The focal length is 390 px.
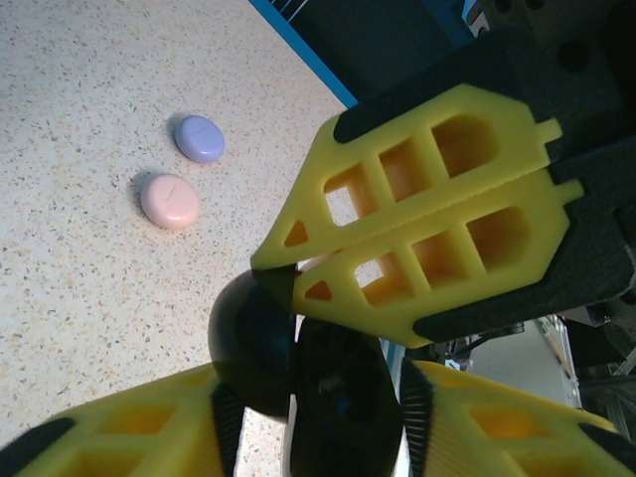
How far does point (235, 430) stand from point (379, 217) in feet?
0.179

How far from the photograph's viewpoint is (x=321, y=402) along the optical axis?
74 millimetres

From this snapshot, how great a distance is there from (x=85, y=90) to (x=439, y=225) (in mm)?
360

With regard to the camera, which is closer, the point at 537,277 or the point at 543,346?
the point at 537,277

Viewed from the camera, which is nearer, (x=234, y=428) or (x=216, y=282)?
(x=234, y=428)

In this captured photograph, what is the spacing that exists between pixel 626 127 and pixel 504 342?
72.0 centimetres

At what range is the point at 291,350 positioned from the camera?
7.6cm

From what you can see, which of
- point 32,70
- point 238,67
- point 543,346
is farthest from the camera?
point 543,346

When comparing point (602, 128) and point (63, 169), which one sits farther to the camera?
point (63, 169)

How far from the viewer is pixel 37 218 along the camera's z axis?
0.267 m

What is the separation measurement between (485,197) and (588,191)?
0.017m

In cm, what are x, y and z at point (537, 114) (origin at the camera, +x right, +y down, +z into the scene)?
(3.8, -2.1, 6.7)

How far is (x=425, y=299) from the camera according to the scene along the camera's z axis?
3.08 inches

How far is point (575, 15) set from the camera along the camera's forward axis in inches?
2.85

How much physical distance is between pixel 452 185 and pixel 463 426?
41 millimetres

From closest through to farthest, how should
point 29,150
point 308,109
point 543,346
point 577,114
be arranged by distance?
point 577,114
point 29,150
point 308,109
point 543,346

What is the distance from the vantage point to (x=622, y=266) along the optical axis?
6.6 centimetres

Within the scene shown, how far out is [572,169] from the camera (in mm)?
67

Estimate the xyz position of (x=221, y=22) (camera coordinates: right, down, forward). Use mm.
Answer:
(-125, -278, 495)

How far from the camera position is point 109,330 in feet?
0.888

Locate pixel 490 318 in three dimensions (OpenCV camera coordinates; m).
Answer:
(0.033, 0.016, 0.075)

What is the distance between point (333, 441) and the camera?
6.8 centimetres

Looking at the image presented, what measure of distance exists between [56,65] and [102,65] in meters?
0.040
